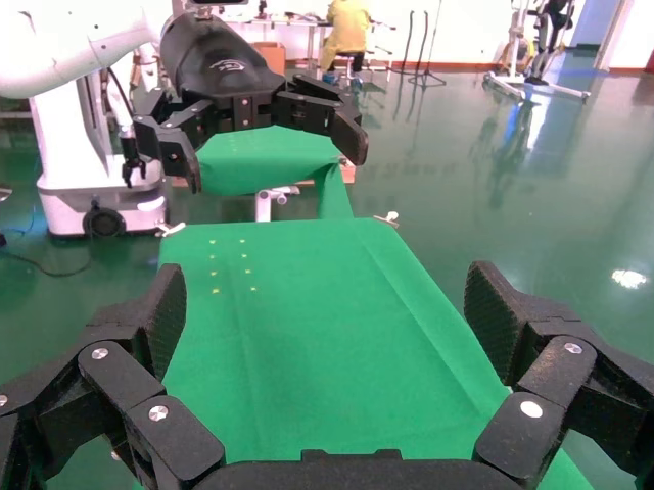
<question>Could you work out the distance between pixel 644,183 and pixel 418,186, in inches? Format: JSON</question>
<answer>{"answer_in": 53.6}</answer>
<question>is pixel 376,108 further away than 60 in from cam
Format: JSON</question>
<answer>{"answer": true}</answer>
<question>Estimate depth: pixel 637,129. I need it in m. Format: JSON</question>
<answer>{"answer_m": 3.539}</answer>
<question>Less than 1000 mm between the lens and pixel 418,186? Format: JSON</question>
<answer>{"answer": false}</answer>
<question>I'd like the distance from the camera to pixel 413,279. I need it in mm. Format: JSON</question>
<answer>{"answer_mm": 925}</answer>
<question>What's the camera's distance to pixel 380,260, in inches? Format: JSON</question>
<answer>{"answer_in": 38.5}</answer>
